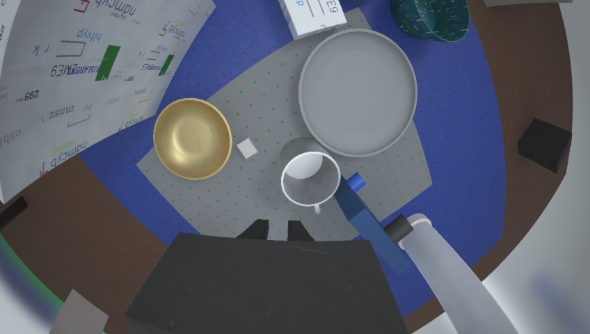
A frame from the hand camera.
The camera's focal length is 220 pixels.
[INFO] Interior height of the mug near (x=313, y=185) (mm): 70
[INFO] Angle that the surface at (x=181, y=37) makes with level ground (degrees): 90
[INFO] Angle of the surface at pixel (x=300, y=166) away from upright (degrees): 90
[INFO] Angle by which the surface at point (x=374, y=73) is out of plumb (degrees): 90
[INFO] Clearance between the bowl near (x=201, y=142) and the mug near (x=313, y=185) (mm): 69
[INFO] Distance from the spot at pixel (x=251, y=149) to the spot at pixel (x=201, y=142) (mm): 76
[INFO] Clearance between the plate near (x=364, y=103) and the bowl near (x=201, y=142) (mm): 96
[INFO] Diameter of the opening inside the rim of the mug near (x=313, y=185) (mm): 69
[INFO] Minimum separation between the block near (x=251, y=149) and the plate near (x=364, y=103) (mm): 78
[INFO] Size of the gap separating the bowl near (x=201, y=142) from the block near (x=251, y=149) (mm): 12
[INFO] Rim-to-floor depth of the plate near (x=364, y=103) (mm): 20
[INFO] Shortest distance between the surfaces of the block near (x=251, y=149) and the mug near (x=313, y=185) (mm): 32
